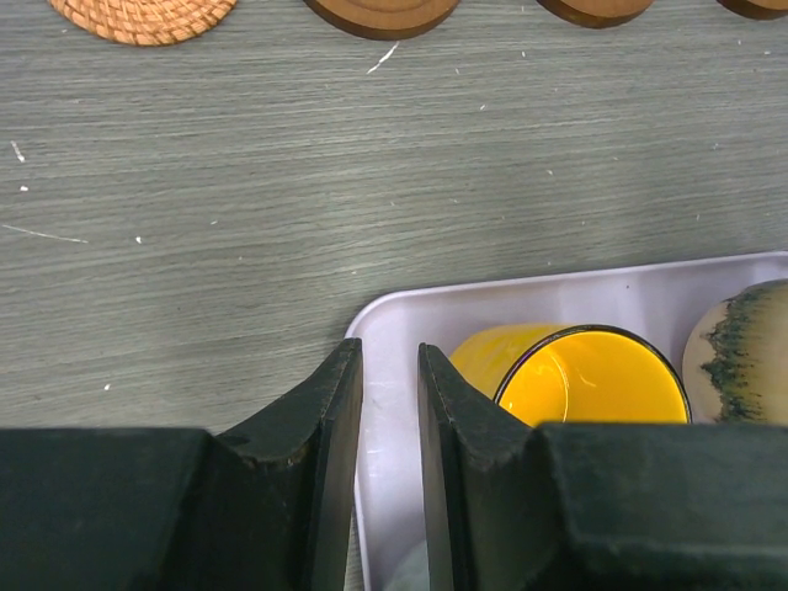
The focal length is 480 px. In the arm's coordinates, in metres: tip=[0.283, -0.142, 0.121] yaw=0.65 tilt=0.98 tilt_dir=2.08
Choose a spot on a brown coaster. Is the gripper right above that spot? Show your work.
Brown coaster: at (124, 21)
Going straight down, the gripper lands at: (347, 346)
Offset right in the picture ≈ -0.112 m
Offset up in the picture ≈ 0.157 m
Picture right, in the arm's axes = (cos(yaw), sin(yaw)) = (cos(0.65), sin(0.65)) = (0.796, 0.605)
Picture up, in the arm's axes = (-sin(yaw), cos(yaw)) = (-0.605, 0.796)
Move = offset right × picture right + offset up × picture up = -0.112 × (0.796, 0.605) + 0.157 × (-0.605, 0.796) = (-0.184, 0.057) m
Target = tip + move = (0.283, -0.142) + (-0.184, 0.057) = (0.099, -0.085) m
Length of the move = √((-0.184)² + 0.057²) = 0.193 m
Lined up (within 0.02 m)? 0.193 ≥ 0.02, so no
